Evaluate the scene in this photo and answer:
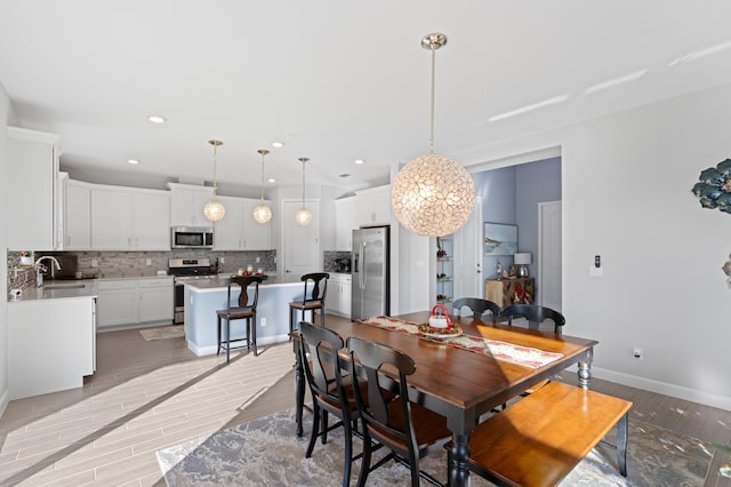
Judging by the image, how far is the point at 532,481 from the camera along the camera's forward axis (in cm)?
151

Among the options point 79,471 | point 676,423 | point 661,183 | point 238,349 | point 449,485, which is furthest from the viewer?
point 238,349

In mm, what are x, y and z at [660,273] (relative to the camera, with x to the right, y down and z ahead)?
(2724, 279, 3406)

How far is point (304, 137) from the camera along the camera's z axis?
4.59 m

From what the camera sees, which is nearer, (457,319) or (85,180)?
(457,319)

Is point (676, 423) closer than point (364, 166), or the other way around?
point (676, 423)

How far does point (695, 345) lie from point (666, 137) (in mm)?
1872

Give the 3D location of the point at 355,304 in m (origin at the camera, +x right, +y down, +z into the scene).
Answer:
(-0.18, 1.11, 6.72)

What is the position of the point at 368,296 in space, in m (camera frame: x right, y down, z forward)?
(0.05, 0.92, 6.39)

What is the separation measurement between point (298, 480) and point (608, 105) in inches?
160

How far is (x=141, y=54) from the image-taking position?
262cm

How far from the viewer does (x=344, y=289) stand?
7176mm

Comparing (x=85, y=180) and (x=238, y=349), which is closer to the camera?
(x=238, y=349)

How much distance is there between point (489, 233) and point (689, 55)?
14.2 ft

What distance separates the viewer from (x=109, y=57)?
105 inches

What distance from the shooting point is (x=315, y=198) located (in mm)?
7621

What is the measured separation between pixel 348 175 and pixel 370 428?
5.35 metres

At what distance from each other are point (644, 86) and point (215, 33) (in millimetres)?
3408

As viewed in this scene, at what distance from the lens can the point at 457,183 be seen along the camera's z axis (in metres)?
2.35

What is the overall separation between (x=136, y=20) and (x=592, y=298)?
4490 mm

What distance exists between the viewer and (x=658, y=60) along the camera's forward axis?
2703mm

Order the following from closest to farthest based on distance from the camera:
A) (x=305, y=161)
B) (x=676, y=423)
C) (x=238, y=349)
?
(x=676, y=423) < (x=238, y=349) < (x=305, y=161)

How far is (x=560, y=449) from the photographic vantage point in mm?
1722
